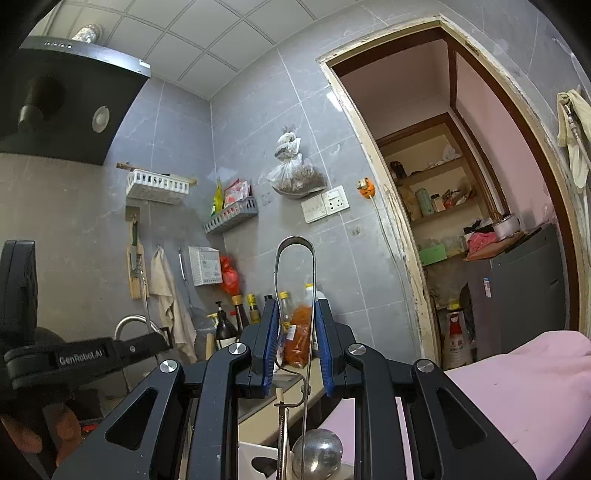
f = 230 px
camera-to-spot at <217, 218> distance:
94.7 centimetres
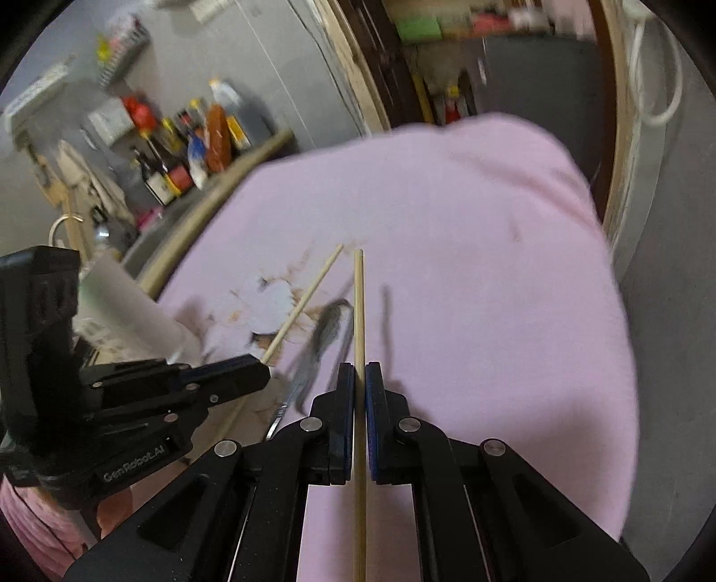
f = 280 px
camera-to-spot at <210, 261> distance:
31.8 centimetres
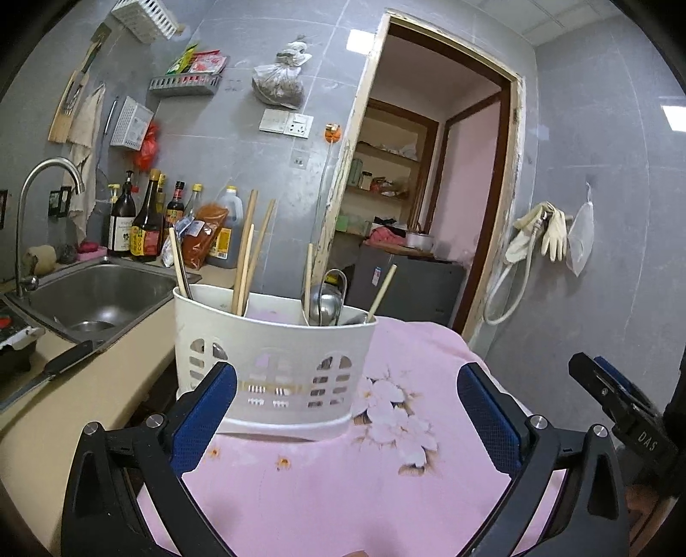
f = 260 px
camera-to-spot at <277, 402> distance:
20.9 centimetres
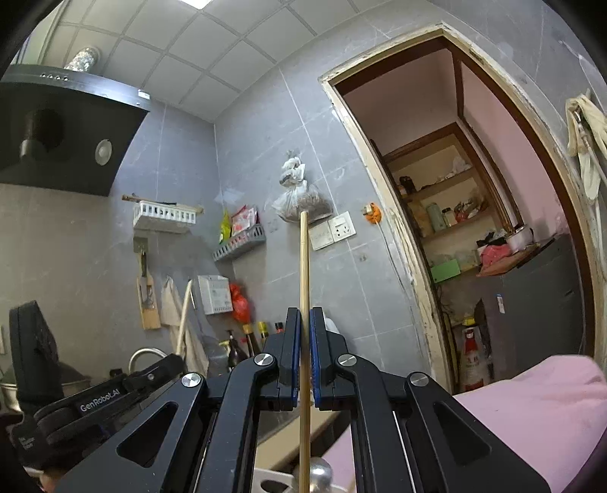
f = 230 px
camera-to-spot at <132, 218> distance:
74.3 centimetres
